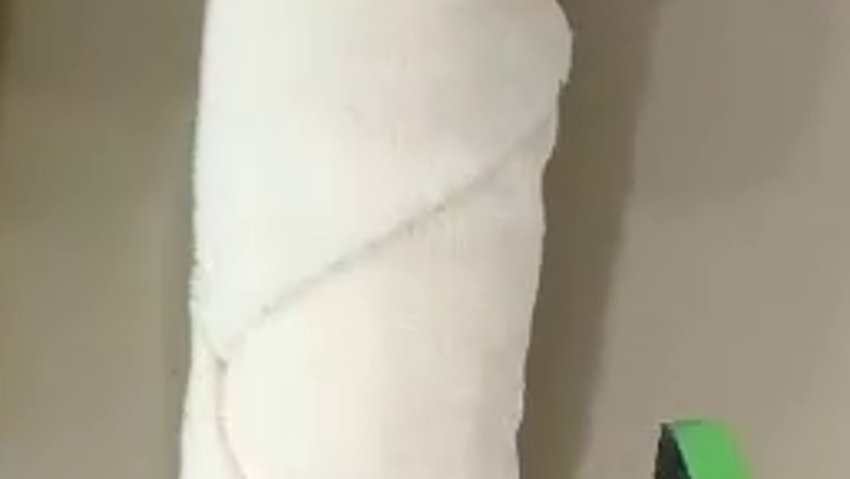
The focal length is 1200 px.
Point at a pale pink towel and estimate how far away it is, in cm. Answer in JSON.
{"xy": [382, 64], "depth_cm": 21.9}
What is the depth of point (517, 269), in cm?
23.8
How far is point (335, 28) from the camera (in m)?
0.220
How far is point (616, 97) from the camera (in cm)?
27.2
